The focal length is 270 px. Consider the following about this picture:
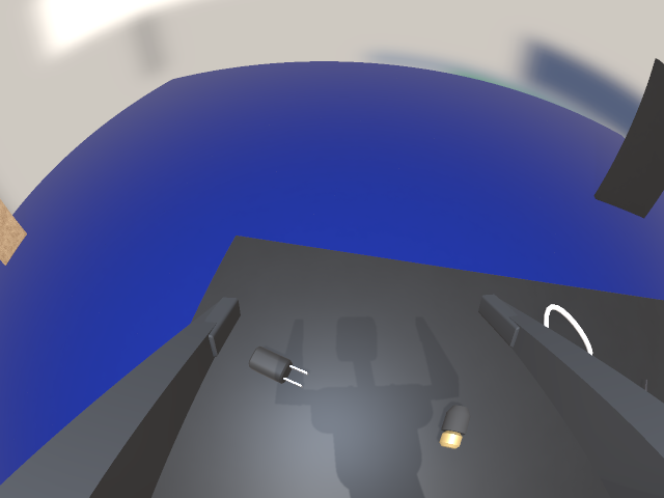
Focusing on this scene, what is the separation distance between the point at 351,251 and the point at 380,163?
740 mm

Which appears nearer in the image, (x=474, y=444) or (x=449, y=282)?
(x=474, y=444)

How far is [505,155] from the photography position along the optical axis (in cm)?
177.8

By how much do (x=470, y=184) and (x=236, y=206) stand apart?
4.602 feet

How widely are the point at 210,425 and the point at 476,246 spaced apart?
1.314m

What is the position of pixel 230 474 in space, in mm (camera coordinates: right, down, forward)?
(-88, 197, 171)

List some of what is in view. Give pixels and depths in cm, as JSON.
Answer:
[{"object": "plug", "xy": [454, 426], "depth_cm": 17.6}]

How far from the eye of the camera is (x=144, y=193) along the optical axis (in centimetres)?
161.0

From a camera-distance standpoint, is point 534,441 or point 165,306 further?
point 165,306

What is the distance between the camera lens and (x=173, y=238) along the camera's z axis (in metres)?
1.316

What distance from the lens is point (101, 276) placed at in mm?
1160

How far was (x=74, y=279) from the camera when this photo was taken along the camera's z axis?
1.146 m

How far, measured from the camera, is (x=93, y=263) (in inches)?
48.17

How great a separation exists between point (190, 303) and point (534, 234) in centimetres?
178.8

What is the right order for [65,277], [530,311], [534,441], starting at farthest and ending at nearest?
1. [65,277]
2. [530,311]
3. [534,441]

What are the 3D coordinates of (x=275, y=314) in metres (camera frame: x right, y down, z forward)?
(-0.058, 0.068, 0.274)

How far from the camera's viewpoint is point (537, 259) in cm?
114.1

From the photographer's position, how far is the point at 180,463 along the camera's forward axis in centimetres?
17.2
